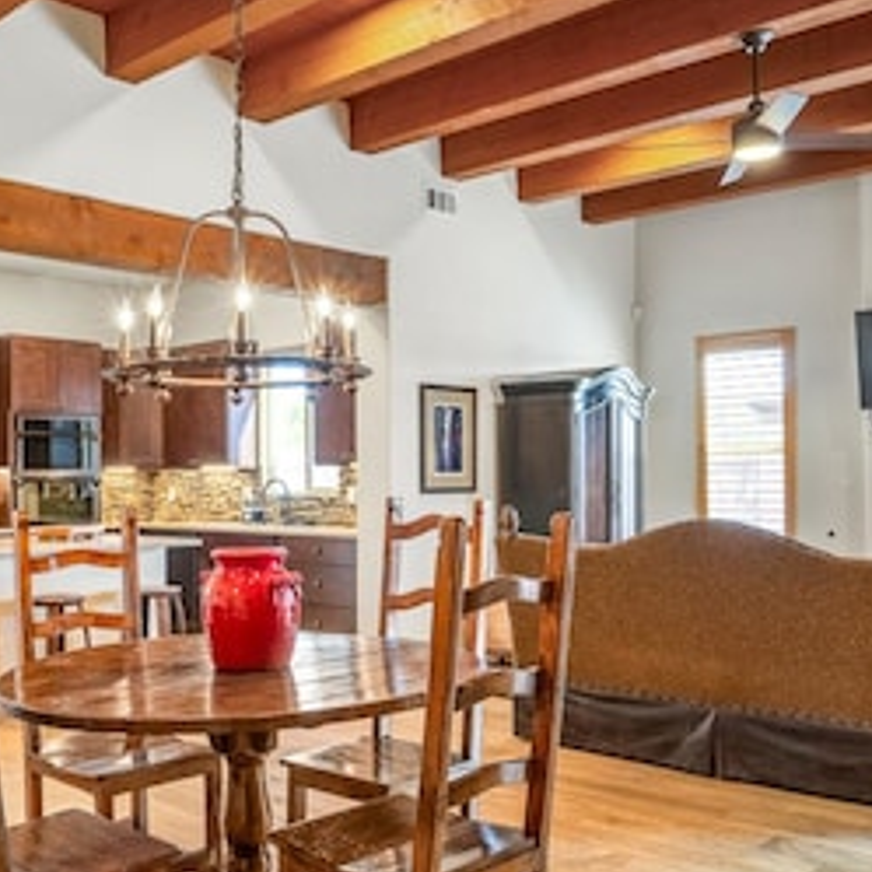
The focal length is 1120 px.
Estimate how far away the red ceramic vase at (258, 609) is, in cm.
257.0
